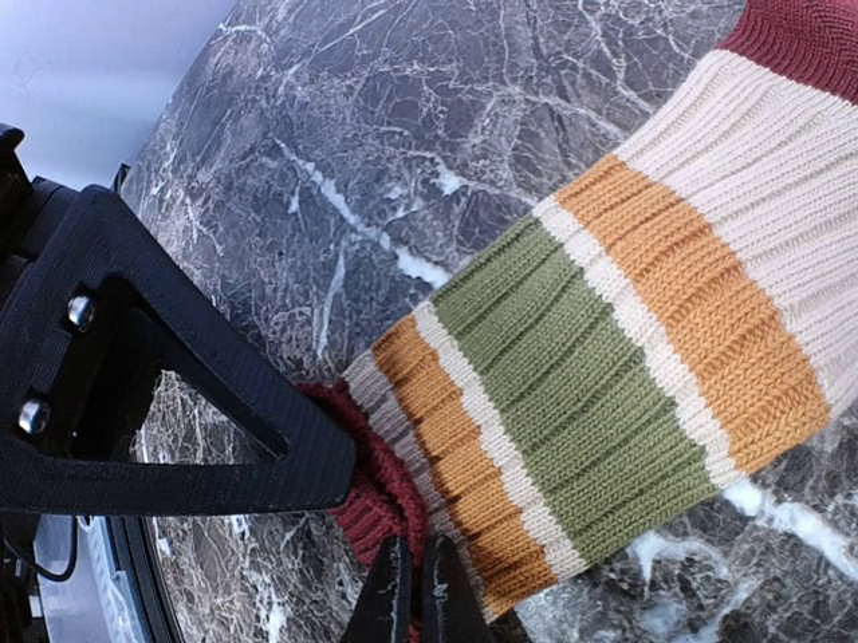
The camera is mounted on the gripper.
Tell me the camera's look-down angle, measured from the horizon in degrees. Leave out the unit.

52

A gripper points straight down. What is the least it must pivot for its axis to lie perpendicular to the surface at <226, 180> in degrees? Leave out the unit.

0

